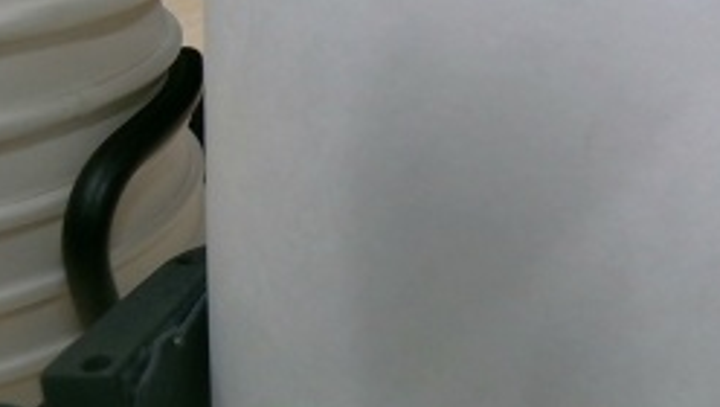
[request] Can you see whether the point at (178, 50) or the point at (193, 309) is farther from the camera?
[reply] point at (178, 50)
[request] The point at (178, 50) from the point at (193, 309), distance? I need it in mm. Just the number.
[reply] 67
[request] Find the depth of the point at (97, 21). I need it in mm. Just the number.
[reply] 102
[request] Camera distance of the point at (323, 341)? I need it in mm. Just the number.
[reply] 61
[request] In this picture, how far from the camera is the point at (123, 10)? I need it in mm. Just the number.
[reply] 105
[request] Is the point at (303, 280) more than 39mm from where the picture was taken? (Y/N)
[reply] Y
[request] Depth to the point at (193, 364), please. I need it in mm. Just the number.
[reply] 76
